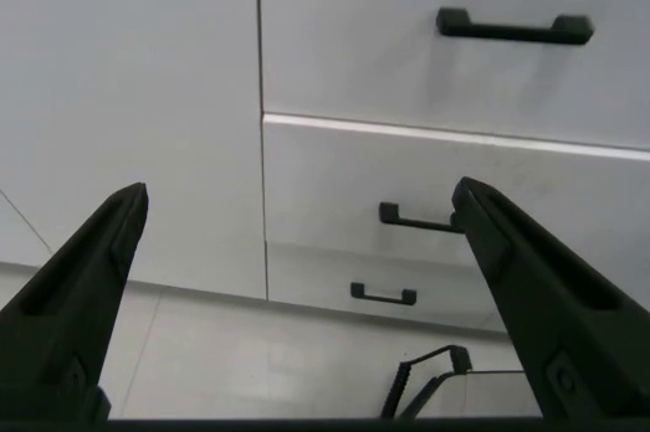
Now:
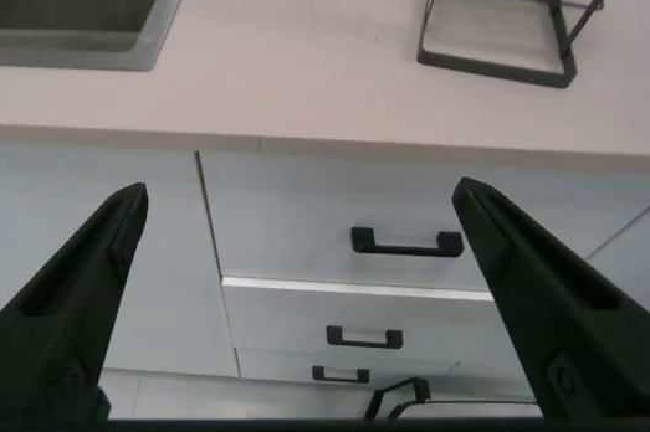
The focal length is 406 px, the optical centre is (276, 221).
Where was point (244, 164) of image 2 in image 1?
out of view
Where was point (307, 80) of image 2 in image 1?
out of view
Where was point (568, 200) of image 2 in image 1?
out of view
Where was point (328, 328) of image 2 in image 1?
[380, 204]
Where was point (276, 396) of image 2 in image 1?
[303, 333]
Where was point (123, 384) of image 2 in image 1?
[138, 308]
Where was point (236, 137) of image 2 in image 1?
out of view
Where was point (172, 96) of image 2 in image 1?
out of view
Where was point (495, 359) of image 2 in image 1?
hidden
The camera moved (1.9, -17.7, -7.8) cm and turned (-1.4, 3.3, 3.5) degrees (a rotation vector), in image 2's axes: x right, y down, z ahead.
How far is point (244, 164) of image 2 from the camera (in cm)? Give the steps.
Same point in image 1: out of view, so can't triangulate
Depth by eye ~ 30.6 cm
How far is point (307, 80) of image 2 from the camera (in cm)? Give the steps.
Same point in image 1: out of view, so can't triangulate
Depth by eye ~ 28.3 cm
